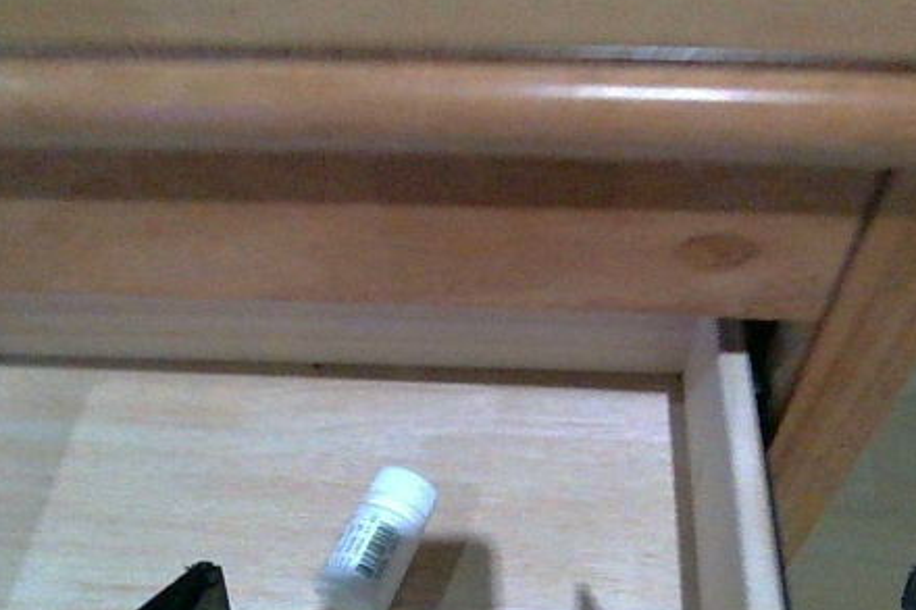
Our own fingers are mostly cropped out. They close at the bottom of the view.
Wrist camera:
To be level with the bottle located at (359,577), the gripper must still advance 6 inches.
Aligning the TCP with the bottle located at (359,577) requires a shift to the left.
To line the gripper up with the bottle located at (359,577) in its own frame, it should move 2 inches to the left and 5 inches down.
